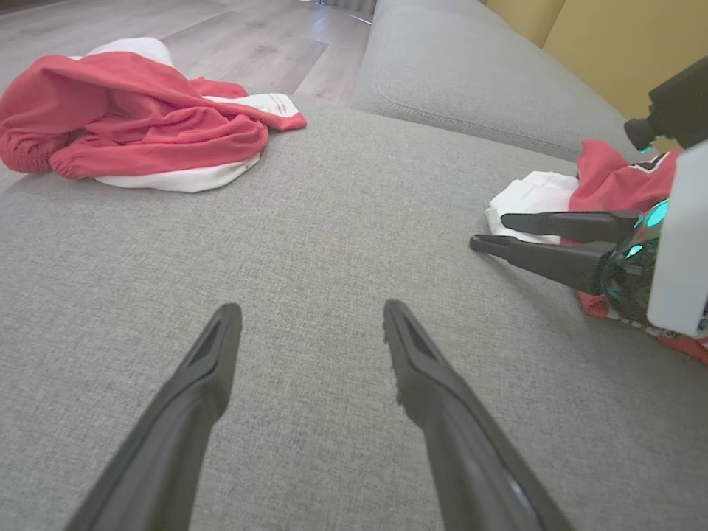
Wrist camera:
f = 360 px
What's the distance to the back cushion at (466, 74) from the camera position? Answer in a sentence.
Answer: Relative to the camera, the back cushion at (466, 74) sits at a depth of 69.2 cm.
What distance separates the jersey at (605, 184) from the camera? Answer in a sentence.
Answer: The jersey at (605, 184) sits 28.9 cm from the camera.
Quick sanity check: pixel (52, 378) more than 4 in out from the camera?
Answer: yes
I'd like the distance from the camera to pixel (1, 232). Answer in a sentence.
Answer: The distance from the camera to pixel (1, 232) is 19.0 cm.
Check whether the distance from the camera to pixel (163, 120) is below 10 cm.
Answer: no
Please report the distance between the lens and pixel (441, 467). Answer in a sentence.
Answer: The distance between the lens and pixel (441, 467) is 7.0 cm.
